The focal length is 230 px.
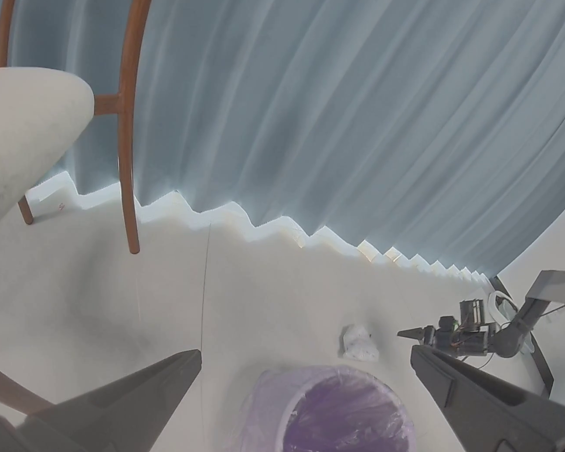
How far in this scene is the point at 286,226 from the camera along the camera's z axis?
89.5cm

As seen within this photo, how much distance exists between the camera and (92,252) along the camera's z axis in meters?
0.49

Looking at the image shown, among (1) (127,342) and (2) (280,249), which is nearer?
(1) (127,342)

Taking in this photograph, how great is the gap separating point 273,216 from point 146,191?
1.377 ft

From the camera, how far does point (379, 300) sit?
796mm

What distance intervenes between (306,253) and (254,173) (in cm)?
34.2

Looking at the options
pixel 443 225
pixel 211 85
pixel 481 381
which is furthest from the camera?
pixel 443 225

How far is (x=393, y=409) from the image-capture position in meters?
0.27

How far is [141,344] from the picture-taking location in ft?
1.32

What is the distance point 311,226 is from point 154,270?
543 mm

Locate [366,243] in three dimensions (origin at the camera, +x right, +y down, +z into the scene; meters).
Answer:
(0.402, 0.083, 1.035)

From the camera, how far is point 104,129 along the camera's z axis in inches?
19.72

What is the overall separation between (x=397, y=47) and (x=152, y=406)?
2.579ft

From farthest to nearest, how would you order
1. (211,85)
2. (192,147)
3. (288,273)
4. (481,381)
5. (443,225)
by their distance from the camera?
(443,225) > (288,273) > (192,147) > (211,85) > (481,381)

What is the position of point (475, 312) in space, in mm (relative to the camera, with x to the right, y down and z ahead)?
(431, 189, 378)

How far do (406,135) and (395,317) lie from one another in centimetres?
66.6

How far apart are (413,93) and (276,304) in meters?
0.70

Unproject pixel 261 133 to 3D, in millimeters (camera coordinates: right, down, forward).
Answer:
(-64, -269, 639)

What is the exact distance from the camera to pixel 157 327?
1.452 ft

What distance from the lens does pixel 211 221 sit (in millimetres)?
745

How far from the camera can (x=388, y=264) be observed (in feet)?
3.30

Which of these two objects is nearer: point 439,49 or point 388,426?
point 388,426

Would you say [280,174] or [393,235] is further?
[393,235]
